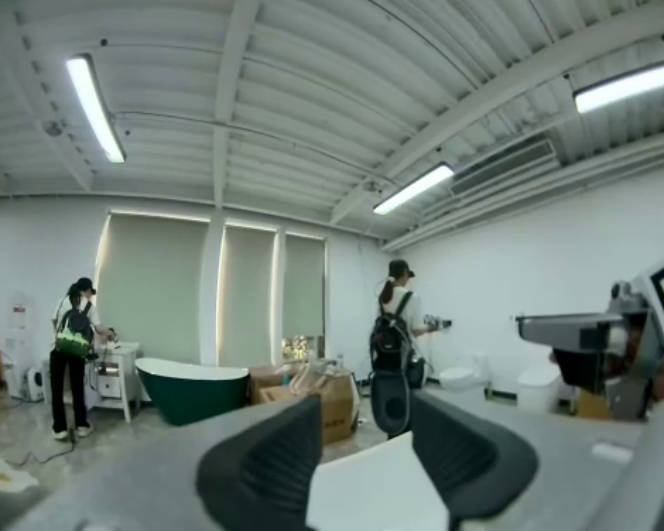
(1) If I drew a straight line from the surface at <399, 130> to the surface at <546, 226>, how long would it be? (Unit: m) Roughly is fine.
Solution: 2.1 metres.
(2) What's the camera depth reading for the surface at <420, 274>? (Unit: m) Roughly is fine.
Solution: 3.6 metres.
(3) The surface at <413, 189> and the surface at <418, 245>: which of them is farther from the lens?
Solution: The surface at <418, 245>.
(4) What is the depth value of the surface at <242, 171>? (Unit: m) Roughly is fine.
Solution: 2.5 metres.
(5) How far is the surface at <204, 394> from me, looking through this camera? (Unit: m) Roughly is fine.
Solution: 1.8 metres.
(6) Taking 4.4 metres as the threshold, is the surface at <546, 226> beyond it from the camera? Answer yes or no.
Solution: No.
